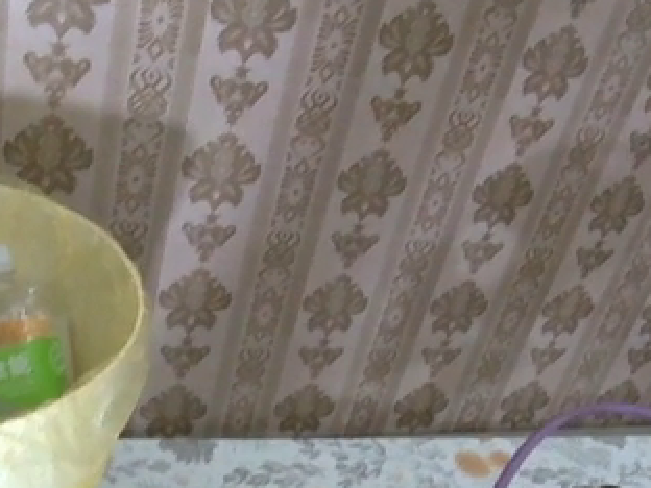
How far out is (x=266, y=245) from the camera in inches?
29.34

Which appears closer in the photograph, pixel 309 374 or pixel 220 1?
pixel 220 1

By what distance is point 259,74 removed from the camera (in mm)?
654

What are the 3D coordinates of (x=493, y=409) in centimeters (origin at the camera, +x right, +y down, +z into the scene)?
(19.8, 19.6, 96.7)

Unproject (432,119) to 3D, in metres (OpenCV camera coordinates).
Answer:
(0.095, -0.110, 0.727)

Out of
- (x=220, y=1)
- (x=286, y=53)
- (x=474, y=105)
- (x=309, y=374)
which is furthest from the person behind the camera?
(x=309, y=374)

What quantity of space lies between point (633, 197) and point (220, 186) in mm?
437

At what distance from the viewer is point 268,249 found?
2.453ft

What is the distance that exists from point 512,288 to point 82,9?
20.45 inches

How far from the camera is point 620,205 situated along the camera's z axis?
851 millimetres

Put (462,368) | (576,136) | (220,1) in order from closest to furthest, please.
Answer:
(220,1), (576,136), (462,368)

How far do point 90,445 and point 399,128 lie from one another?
1.322 ft

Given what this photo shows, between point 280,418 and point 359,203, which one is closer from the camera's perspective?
point 359,203

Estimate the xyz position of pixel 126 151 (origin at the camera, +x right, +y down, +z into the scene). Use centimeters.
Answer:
(-16.2, -7.5, 65.5)

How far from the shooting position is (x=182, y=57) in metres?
0.627

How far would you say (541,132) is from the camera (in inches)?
30.32

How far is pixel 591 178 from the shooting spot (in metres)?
0.820

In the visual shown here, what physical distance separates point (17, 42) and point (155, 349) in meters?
0.314

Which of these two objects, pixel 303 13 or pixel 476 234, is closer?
pixel 303 13

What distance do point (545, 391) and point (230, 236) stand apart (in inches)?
18.36

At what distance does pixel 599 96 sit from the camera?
770 mm

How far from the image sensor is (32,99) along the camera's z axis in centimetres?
60.9

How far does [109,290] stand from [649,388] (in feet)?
2.516
